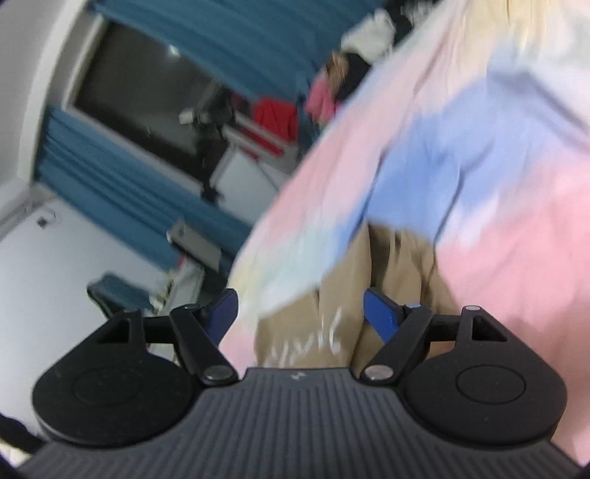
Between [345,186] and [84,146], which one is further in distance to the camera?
[84,146]

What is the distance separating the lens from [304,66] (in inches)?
56.08

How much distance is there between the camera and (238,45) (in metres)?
1.326

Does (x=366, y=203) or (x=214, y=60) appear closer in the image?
(x=366, y=203)

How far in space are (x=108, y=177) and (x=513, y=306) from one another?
96.34 inches

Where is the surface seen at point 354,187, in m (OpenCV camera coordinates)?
(0.092, -0.074, 0.447)

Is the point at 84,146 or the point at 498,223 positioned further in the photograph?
the point at 84,146

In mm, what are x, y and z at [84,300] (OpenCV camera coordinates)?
(-1366, 436, 1305)

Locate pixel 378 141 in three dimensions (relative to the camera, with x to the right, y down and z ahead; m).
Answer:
(0.134, -0.153, 0.434)

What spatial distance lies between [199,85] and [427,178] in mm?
1913

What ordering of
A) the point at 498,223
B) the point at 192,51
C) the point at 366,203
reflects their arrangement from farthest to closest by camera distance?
the point at 192,51
the point at 366,203
the point at 498,223

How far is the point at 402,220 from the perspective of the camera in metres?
0.313

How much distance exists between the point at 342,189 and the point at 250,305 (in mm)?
332

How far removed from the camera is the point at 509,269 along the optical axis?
0.517 ft

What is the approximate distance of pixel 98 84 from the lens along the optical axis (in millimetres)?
1517

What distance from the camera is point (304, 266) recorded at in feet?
1.570

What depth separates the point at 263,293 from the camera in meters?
0.571

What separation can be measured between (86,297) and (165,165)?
3.601 ft

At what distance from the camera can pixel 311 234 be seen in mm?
517

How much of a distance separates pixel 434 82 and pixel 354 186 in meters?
0.226

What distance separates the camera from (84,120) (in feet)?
5.022

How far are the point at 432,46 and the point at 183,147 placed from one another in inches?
71.52

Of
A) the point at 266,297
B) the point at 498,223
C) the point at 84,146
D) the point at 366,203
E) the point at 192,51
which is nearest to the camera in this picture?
the point at 498,223
